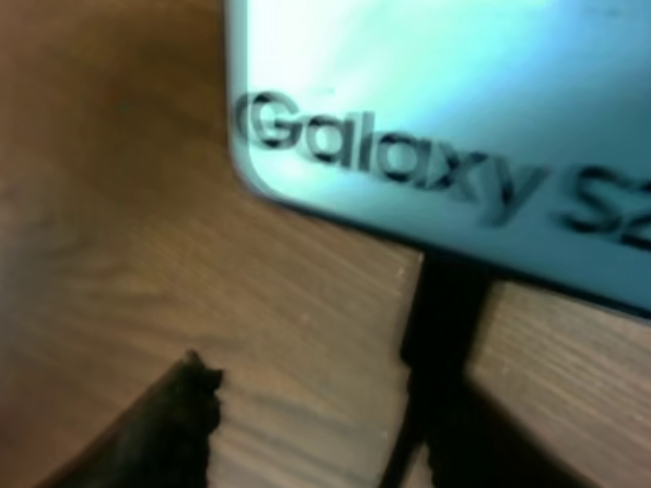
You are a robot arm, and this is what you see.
How far left or right, up or down, and forward or back must the fingertips move to reach the phone at x=542, y=82 (inches)?
0.9 inches right; 2.3 inches up; 0.5 inches back

